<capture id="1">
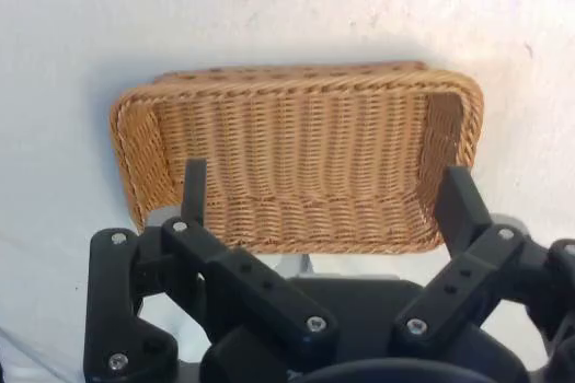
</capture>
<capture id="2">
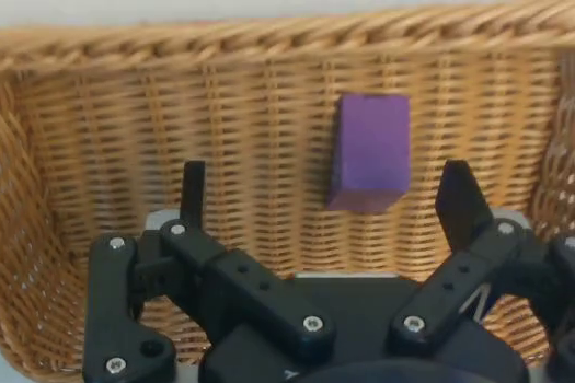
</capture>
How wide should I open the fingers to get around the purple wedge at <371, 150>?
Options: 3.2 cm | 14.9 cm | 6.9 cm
3.2 cm
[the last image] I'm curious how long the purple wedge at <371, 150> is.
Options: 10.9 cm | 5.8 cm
5.8 cm
